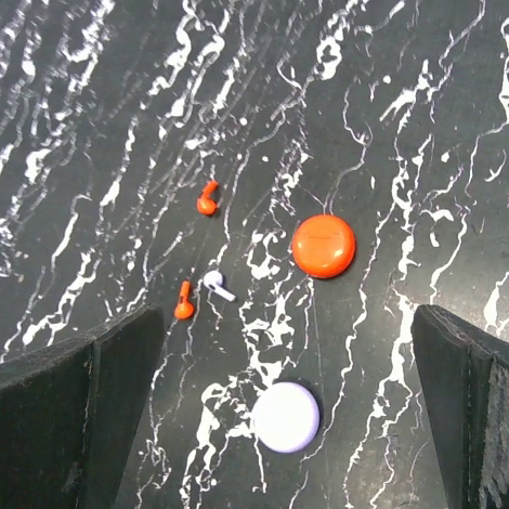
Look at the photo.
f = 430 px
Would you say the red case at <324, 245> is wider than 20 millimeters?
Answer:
Yes.
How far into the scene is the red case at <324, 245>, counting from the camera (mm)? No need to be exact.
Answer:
324 millimeters.
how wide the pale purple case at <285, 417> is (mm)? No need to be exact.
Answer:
50 millimeters.
